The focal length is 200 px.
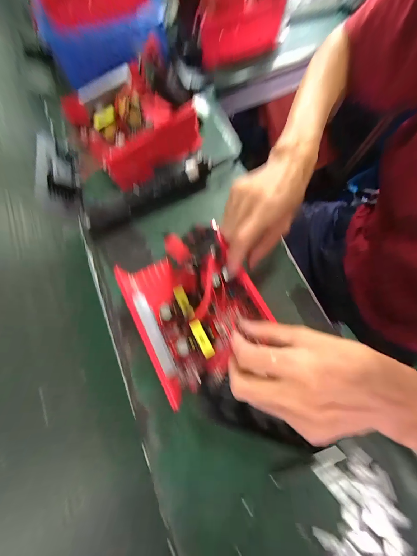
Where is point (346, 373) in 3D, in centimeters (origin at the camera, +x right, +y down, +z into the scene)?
(9.7, 6.8, 14.3)

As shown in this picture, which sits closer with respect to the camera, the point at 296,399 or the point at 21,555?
the point at 296,399

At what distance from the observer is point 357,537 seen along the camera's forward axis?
219 mm

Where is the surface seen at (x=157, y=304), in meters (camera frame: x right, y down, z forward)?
(-0.061, 0.032, 0.240)

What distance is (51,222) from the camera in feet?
1.09

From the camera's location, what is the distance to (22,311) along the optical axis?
0.32 m

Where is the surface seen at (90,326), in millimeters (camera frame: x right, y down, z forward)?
(-207, 86, 356)

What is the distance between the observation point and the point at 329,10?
0.40 metres

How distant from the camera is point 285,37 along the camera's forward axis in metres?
0.41

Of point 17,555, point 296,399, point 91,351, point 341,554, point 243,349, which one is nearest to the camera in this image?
point 296,399

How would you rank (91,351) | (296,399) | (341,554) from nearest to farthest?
(296,399), (341,554), (91,351)

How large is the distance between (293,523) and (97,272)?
390 mm

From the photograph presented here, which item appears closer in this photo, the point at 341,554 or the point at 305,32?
the point at 341,554

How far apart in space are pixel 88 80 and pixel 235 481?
668 mm

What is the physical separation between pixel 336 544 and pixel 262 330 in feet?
0.82

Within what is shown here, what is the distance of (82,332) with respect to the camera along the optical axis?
35.3 cm

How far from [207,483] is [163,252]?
11.67 inches

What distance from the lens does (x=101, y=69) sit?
0.34m

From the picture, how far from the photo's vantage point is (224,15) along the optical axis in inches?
15.03

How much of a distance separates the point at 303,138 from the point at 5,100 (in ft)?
1.84

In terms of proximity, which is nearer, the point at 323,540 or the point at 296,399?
the point at 296,399

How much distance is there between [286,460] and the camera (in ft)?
0.76

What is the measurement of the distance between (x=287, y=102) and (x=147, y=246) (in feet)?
1.57
